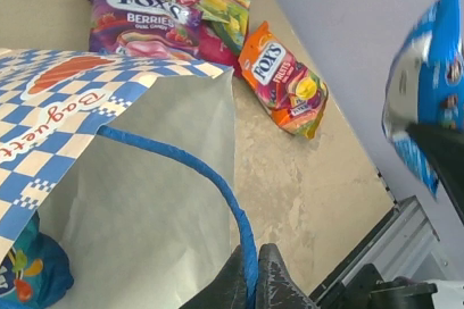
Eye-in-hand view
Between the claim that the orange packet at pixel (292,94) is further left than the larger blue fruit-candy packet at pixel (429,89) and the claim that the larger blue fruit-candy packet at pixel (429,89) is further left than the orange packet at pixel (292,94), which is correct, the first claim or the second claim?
The first claim.
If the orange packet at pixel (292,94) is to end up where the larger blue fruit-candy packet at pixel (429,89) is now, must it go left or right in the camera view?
Right.
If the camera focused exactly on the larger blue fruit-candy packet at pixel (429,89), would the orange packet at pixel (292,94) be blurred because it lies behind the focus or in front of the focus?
Behind the focus.
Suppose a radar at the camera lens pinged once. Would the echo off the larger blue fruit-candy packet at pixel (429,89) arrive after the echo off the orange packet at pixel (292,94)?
No.
